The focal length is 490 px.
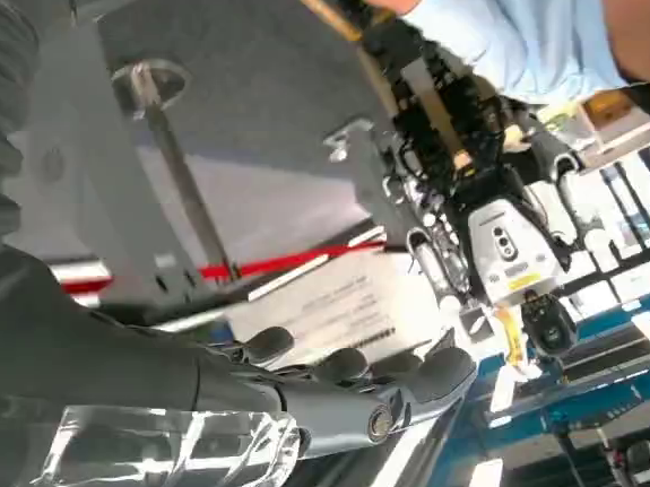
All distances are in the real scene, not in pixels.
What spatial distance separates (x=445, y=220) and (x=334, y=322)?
4611 mm

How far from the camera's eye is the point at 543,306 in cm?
177.1

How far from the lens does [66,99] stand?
50.83 inches

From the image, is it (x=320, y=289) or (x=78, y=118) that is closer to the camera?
(x=78, y=118)

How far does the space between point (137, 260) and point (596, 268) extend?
532.6 centimetres

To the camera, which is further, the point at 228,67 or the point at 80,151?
the point at 228,67

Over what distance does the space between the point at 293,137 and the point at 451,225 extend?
1506 mm

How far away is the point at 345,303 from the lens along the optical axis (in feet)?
20.862

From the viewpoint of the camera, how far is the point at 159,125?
196.1cm

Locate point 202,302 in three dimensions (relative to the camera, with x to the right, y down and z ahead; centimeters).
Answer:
(-31.7, 15.4, 130.0)

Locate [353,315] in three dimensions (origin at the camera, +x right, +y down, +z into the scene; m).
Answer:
(0.373, 0.931, 6.306)

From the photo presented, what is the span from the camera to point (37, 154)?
4.360ft

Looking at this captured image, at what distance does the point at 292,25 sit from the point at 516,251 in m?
1.330

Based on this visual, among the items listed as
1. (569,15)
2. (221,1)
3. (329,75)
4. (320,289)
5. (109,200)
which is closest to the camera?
(569,15)

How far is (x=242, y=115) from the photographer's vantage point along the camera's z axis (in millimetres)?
2606

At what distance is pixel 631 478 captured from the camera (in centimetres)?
160.6

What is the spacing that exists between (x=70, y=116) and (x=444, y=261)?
1.370m

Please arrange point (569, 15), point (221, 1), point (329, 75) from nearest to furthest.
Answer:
point (569, 15) → point (221, 1) → point (329, 75)

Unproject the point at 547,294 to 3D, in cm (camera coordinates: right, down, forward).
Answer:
(80.9, 18.5, 173.2)

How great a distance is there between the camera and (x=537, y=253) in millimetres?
1667

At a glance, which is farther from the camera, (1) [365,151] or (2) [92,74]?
(1) [365,151]

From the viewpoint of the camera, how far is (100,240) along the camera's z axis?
125.2cm

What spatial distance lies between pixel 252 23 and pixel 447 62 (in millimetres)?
810
